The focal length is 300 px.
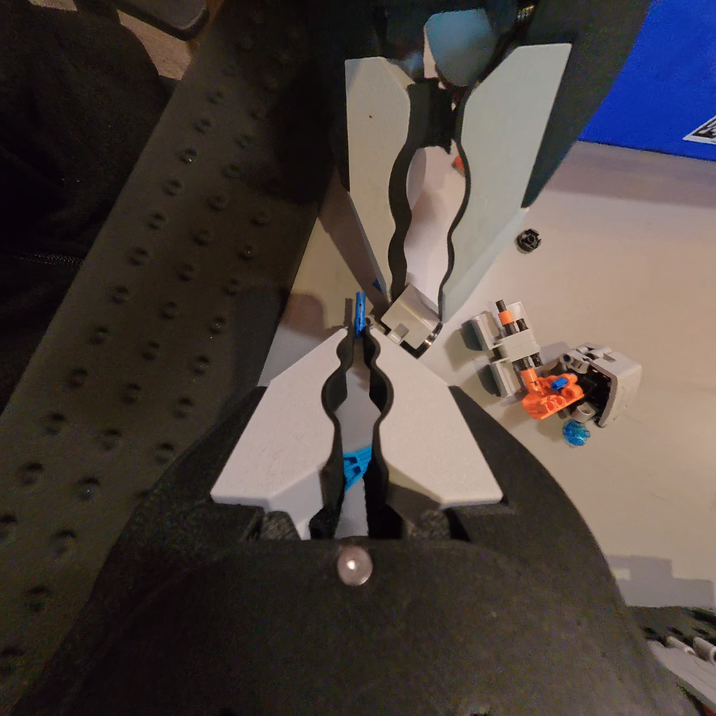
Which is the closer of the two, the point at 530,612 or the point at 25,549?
the point at 530,612

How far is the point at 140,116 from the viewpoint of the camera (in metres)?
0.200

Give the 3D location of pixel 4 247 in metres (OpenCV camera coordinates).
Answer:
(-0.159, -0.050, 0.135)

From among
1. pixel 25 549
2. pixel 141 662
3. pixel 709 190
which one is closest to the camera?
pixel 141 662

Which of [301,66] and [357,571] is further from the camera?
[301,66]

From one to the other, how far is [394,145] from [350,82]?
2.5 cm

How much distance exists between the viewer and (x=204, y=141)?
17.0 centimetres

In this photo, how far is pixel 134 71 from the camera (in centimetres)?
21.9

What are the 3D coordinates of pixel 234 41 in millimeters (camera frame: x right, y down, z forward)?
(-76, -195, 185)

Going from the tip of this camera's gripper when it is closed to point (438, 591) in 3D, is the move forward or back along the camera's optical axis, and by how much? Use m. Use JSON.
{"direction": "back", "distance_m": 0.106}

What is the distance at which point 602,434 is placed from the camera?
0.202 metres

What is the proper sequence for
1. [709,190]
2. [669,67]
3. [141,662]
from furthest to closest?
[709,190] → [669,67] → [141,662]

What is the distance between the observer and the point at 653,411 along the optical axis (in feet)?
0.697

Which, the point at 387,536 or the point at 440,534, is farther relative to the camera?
the point at 387,536

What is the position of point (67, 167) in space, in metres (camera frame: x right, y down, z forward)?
(-0.151, -0.099, 0.156)

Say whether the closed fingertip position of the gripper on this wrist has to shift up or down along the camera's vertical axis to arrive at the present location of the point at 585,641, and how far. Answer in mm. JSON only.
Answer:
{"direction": "down", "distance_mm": 54}

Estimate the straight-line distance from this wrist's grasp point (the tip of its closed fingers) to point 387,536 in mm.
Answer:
117

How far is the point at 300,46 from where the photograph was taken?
0.192 m

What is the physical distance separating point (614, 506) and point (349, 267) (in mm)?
231

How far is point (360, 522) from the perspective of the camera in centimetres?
16.6

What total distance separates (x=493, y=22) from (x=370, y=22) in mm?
38

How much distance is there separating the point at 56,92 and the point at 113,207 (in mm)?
69

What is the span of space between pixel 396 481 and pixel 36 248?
0.200m

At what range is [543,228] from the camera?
0.225 m

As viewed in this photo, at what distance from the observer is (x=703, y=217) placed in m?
0.255

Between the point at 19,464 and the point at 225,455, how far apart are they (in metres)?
0.128

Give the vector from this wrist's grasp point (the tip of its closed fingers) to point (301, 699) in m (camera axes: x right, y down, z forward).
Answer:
(-0.007, 0.057, -0.115)
